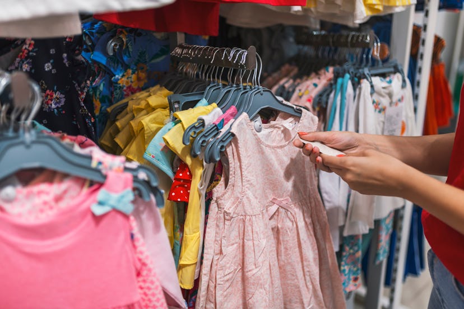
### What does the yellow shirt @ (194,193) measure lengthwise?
36 centimeters

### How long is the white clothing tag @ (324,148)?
10 centimeters

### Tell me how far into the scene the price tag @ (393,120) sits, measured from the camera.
161 centimeters

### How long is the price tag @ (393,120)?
8 centimeters

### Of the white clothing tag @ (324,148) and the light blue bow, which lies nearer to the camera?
the light blue bow

